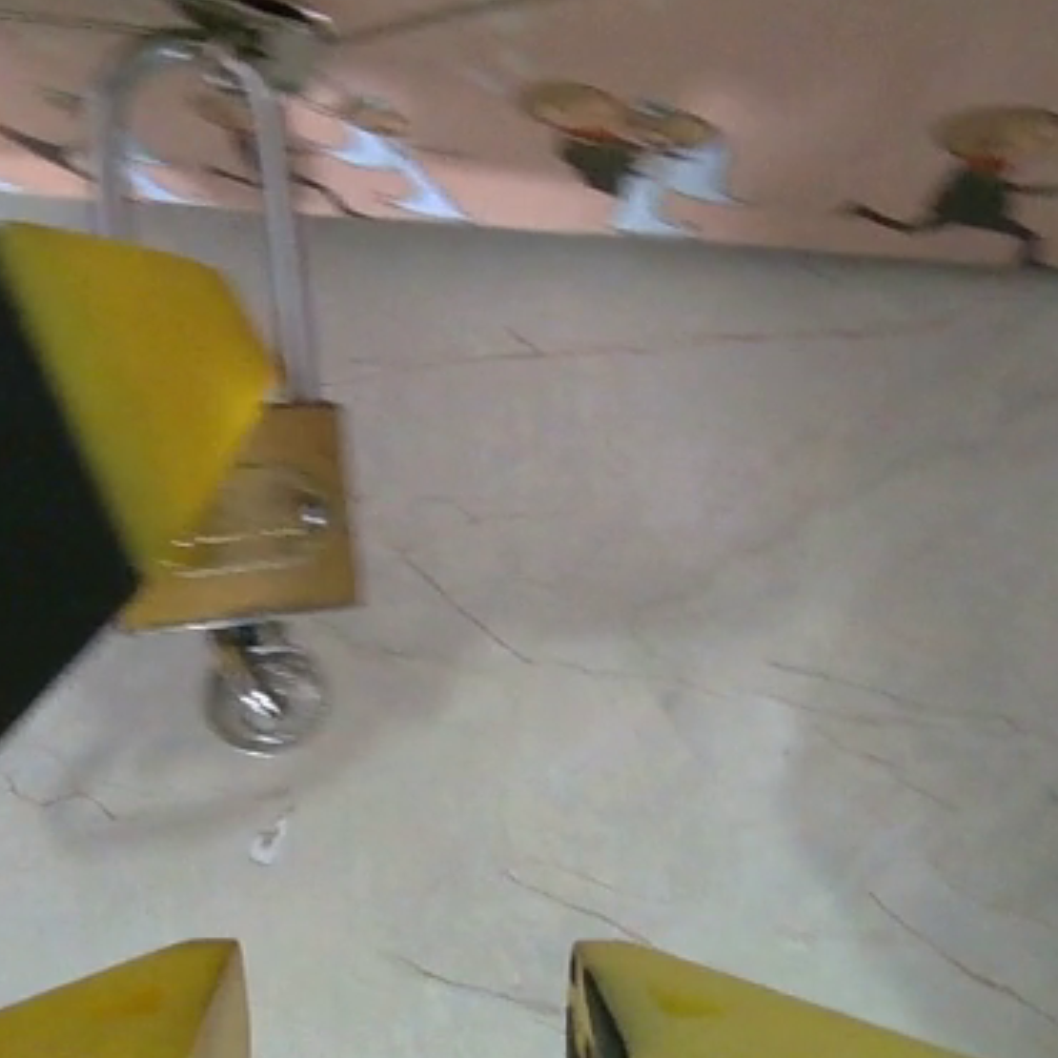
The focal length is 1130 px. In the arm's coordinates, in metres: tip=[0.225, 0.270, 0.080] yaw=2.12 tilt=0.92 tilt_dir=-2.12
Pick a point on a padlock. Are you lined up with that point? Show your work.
Padlock: at (264, 521)
Where the gripper would land, going straight down: (674, 980)
Error right in the picture: about -0.027 m
Error up in the picture: about 0.053 m
Picture right, in the arm's axes = (cos(yaw), sin(yaw)) = (cos(2.12), sin(2.12)) = (-0.522, 0.853)
Picture up, in the arm's axes = (-sin(yaw), cos(yaw)) = (-0.853, -0.522)
Move = error right * picture right + error up * picture up = -0.027 * (-0.522, 0.853) + 0.053 * (-0.853, -0.522) = (-0.031, -0.051) m
Target = tip + move = (0.225, 0.270) + (-0.031, -0.051) = (0.194, 0.219) m
Distance to move = sqrt((-0.031)^2 + (-0.051)^2) = 0.060 m
Lined up (within 0.02 m)? 0.060 >= 0.02, so no
